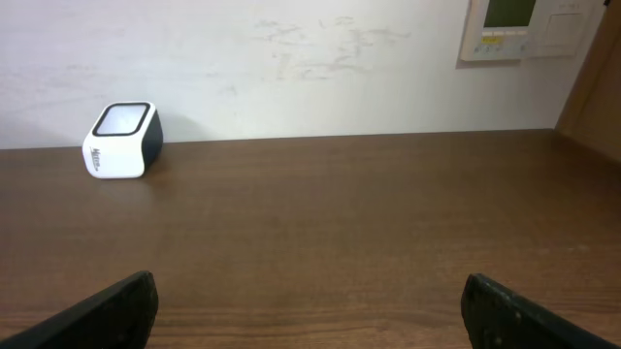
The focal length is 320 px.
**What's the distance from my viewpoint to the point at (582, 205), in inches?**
16.9 in

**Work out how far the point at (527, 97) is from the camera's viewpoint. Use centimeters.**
63.9 cm

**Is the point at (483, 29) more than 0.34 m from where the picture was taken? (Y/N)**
Y

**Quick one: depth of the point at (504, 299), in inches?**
3.0 in

